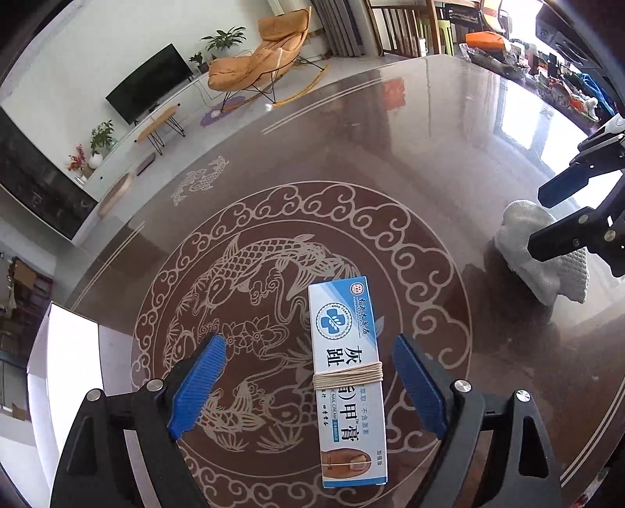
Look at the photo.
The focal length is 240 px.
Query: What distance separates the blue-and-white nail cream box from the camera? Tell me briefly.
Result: Around 12.8 cm.
